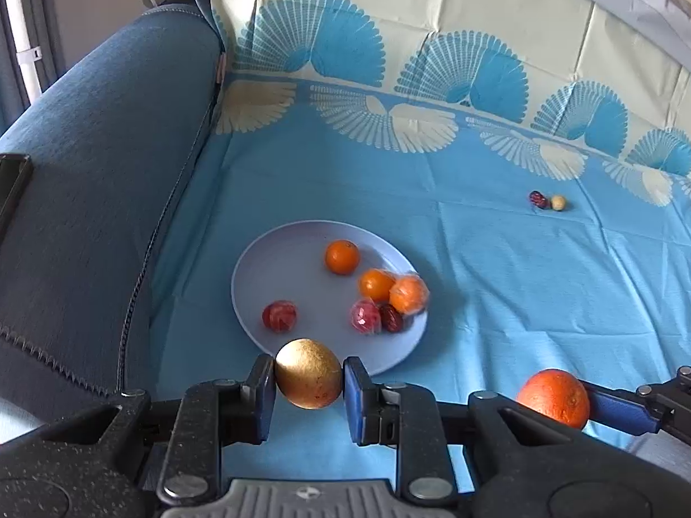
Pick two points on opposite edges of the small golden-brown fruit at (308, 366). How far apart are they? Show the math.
Real size ≈ 2.4 cm
Endpoints: (308, 339), (308, 408)
Size in the image = 408 − 339 = 69 px
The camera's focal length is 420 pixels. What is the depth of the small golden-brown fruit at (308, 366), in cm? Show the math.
Distance from the camera = focal length × real size ÷ size in the image = 420 × 2.4 ÷ 69 = 14.6 cm
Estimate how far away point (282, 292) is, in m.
0.42
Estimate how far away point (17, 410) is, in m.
0.20
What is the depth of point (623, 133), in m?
0.70
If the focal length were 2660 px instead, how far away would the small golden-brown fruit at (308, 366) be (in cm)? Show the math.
Distance from the camera = focal length × real size ÷ size in the image = 2660 × 2.4 ÷ 69 = 92.5 cm
